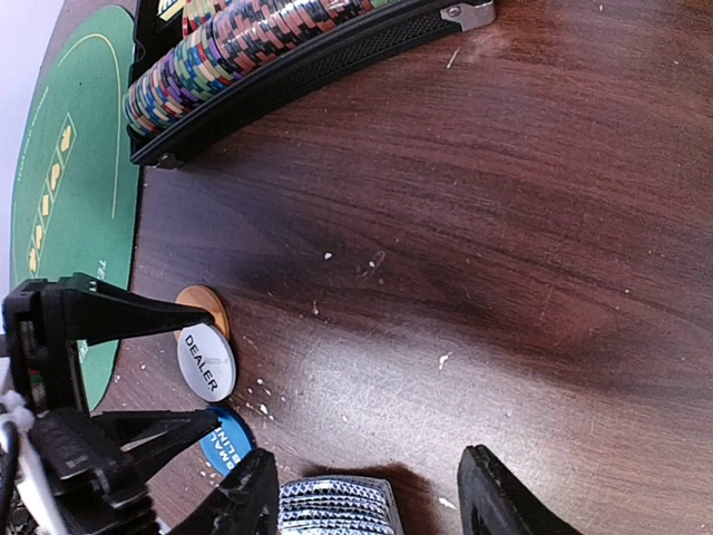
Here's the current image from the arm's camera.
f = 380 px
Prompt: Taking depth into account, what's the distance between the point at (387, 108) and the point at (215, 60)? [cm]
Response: 8.2cm

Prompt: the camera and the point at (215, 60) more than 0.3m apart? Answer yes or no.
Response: No

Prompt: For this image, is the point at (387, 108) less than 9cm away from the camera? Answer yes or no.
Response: No

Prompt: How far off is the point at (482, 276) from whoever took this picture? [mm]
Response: 137mm

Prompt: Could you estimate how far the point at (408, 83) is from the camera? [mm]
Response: 148mm

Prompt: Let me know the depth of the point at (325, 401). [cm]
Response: 17.0cm

